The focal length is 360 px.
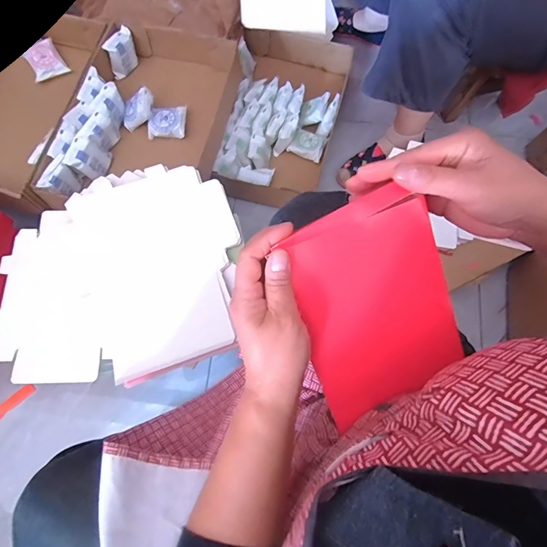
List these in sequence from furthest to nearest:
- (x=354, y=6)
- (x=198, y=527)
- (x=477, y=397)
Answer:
(x=354, y=6)
(x=198, y=527)
(x=477, y=397)

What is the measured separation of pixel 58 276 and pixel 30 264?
0.06 m

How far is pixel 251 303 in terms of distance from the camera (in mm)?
266

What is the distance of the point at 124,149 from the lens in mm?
829

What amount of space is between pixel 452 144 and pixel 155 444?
426 mm

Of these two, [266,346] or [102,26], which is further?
[102,26]

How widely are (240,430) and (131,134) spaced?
791mm

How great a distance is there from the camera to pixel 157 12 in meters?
0.91

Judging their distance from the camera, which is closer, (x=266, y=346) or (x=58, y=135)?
(x=266, y=346)

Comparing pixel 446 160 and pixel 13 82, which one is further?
pixel 13 82

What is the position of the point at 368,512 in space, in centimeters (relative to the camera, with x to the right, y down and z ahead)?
(3.9, 9.9, 14.8)

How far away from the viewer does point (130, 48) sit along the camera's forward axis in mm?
842

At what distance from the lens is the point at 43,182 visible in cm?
71.3

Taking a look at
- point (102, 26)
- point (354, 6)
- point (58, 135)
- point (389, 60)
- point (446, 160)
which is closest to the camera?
point (446, 160)

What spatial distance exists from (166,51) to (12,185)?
475 millimetres

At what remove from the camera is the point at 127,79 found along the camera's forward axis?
90.8 centimetres

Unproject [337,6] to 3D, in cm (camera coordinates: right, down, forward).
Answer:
(17.7, -73.4, 98.3)

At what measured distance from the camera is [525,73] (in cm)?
77.1

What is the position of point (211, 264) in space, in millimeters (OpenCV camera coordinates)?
(-110, -15, 637)

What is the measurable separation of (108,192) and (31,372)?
0.32 m

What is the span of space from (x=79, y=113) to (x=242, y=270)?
0.70m

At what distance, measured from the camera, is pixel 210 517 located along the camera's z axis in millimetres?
241

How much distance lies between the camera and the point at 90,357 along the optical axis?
23.07 inches
